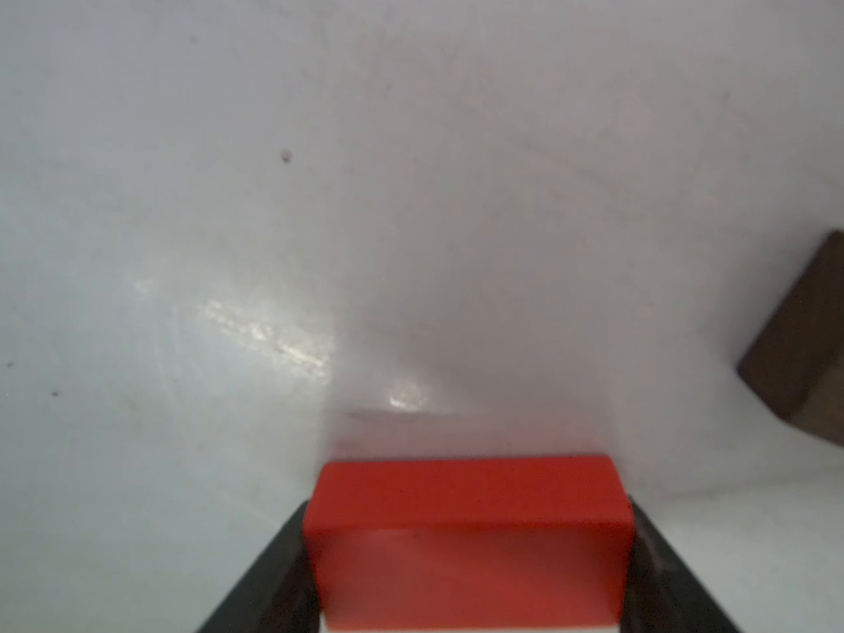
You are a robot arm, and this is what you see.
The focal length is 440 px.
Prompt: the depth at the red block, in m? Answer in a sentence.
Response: The camera is 0.082 m from the red block.

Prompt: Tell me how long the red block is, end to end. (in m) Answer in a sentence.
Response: I'd say 0.060 m.

